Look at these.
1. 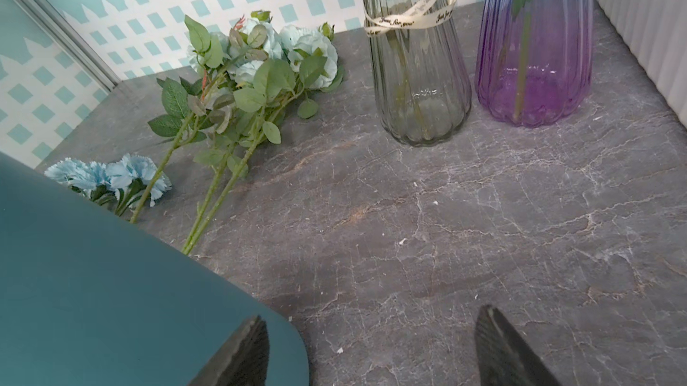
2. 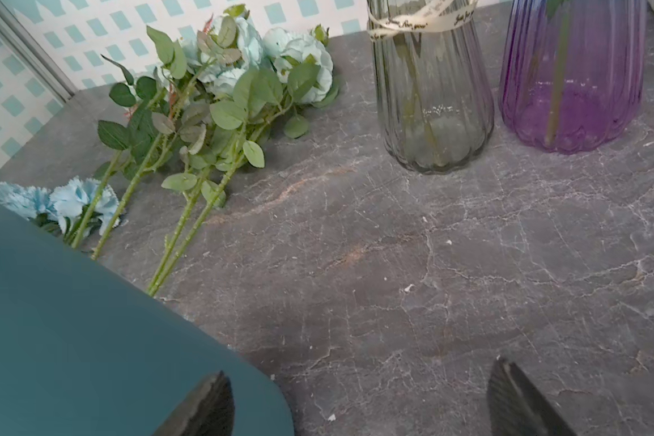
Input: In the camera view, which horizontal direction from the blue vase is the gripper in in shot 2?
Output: left
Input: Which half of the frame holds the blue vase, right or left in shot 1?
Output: right
